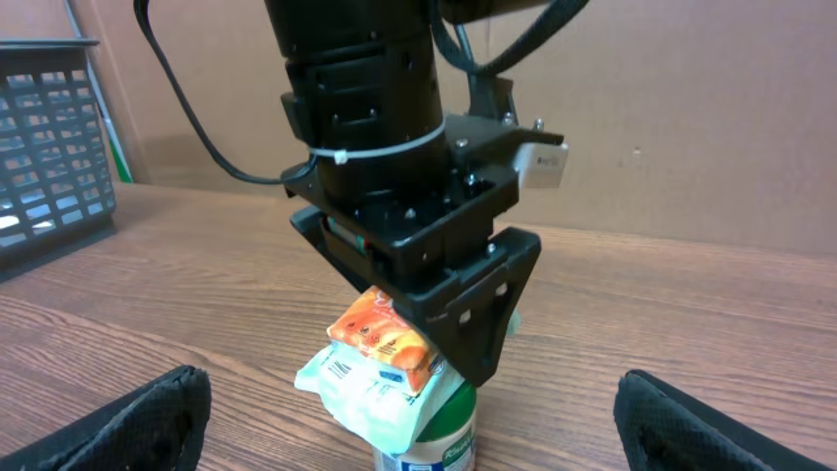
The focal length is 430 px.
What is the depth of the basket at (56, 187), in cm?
57.1
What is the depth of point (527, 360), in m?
0.369
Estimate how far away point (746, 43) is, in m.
0.455
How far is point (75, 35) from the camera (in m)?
0.904
